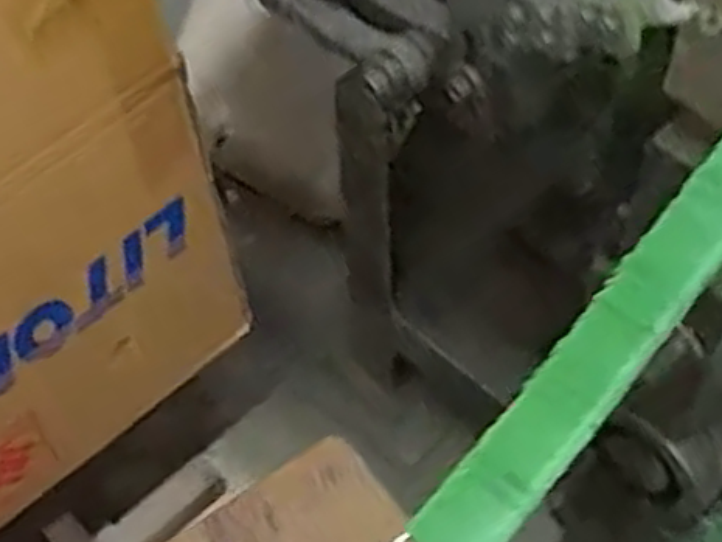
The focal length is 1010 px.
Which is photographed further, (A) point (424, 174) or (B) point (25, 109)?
(A) point (424, 174)

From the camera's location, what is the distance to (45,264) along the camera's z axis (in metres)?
0.70

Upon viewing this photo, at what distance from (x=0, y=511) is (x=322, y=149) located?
1.799 ft

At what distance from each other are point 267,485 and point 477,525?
24.8cm

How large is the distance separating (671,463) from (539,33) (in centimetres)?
39.8

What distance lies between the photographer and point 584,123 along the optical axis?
3.458ft

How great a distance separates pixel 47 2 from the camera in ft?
1.92

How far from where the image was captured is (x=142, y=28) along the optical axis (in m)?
0.65

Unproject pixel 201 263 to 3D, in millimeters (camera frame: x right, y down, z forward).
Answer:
(-128, -5, 812)

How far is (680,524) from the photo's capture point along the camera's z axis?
0.83 metres

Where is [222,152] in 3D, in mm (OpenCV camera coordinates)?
(-156, -132, 1160)

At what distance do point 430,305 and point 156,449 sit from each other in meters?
0.35

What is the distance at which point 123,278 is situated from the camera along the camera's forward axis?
30.03 inches

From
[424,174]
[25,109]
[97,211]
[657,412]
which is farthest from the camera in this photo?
[424,174]

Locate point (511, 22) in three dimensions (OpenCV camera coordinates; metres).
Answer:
(0.086, -0.140, 0.584)

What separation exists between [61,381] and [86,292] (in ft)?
0.27

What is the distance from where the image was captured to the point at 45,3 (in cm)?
58.4

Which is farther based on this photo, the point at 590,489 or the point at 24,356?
the point at 590,489

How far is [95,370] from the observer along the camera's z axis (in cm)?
79.7

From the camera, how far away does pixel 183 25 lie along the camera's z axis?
1147 millimetres

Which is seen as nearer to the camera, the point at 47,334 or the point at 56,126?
the point at 56,126

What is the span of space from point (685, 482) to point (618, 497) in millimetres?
55

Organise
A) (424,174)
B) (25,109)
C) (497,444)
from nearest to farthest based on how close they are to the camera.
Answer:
(497,444)
(25,109)
(424,174)
